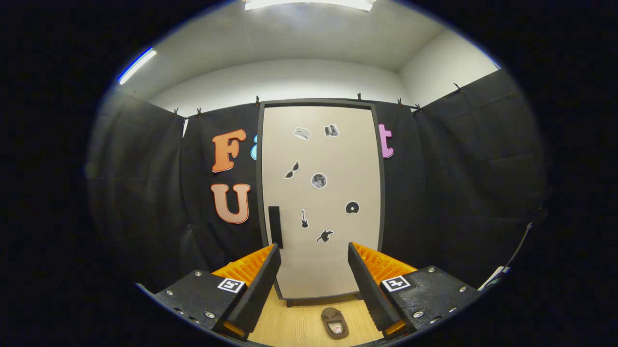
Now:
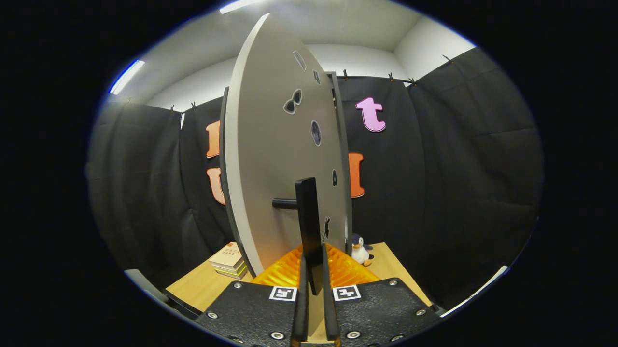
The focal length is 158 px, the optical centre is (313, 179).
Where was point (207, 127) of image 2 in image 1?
[214, 138]
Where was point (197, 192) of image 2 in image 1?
[198, 207]
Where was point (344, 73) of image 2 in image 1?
[358, 96]
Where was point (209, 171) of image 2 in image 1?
[214, 187]
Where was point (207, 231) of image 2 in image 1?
[206, 246]
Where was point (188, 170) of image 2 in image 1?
[188, 183]
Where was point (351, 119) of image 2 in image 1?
hidden
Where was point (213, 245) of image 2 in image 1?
[213, 260]
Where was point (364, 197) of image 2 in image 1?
hidden
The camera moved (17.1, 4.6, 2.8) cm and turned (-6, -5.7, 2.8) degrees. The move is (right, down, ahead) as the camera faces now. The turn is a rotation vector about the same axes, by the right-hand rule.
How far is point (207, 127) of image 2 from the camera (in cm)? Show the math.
Match in image 1: (214, 138)
Lens distortion: too large to triangulate
Depth by eye ≈ 92.3 cm
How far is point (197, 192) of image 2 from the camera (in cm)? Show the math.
Match in image 1: (198, 207)
Lens distortion: too large to triangulate
Depth by eye ≈ 92.2 cm
